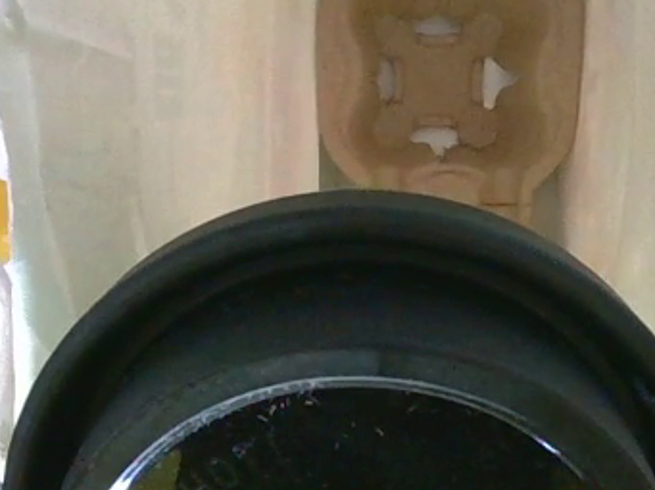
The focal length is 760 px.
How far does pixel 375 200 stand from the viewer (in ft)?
0.272

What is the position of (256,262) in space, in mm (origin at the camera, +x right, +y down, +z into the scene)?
(-8, 2, 84)

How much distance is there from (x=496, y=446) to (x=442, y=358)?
0.014 m

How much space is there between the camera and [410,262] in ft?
0.271

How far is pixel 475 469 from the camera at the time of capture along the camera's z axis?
0.251ft

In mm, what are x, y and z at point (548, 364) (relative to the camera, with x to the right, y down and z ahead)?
(22, 12, 74)

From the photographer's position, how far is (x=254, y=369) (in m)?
0.070

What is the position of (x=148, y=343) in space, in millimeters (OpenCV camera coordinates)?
(-20, 11, 86)

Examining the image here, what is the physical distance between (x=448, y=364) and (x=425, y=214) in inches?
0.74

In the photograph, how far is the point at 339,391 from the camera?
0.076 m

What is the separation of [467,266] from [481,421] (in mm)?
17

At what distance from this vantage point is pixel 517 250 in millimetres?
81

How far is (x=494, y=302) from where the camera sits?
81 mm

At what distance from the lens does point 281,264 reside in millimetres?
83

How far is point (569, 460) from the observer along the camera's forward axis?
0.230 ft
